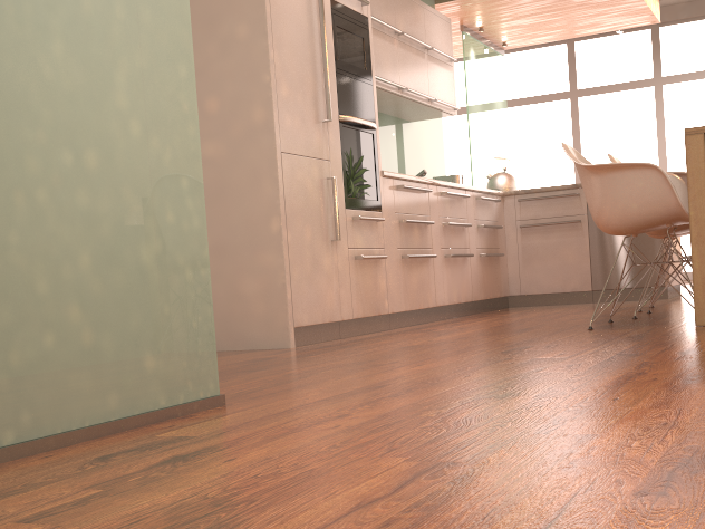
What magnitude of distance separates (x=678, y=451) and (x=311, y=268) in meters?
3.38

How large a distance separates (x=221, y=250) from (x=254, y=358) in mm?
826

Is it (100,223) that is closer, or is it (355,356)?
(100,223)

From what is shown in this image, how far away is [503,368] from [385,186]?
2.87 m

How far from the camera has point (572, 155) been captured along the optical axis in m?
4.47

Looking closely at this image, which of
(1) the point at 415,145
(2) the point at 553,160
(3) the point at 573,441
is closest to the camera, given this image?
(3) the point at 573,441

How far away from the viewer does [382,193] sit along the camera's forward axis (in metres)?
5.57

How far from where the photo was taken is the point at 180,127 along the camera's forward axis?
2.36 metres

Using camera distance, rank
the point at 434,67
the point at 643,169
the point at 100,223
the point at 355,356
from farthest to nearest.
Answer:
1. the point at 434,67
2. the point at 643,169
3. the point at 355,356
4. the point at 100,223

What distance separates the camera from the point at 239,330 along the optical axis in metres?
4.61

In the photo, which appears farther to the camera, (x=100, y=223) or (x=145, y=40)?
(x=145, y=40)

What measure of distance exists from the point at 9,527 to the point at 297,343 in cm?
335

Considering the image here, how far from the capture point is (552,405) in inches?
79.1

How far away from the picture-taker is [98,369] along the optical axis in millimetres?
2023

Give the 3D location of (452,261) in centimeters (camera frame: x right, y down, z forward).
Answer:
(66, -1, 653)

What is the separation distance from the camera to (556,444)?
1.56 metres

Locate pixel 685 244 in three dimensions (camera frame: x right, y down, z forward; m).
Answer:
(4.02, -0.23, 11.99)

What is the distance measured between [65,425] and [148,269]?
43cm

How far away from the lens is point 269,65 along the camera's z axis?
4521 mm

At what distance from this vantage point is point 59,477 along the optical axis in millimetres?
1573

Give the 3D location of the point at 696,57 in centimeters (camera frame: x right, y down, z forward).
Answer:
(408, -244, 1192)

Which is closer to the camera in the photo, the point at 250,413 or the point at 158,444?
the point at 158,444

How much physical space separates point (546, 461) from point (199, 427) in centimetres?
86
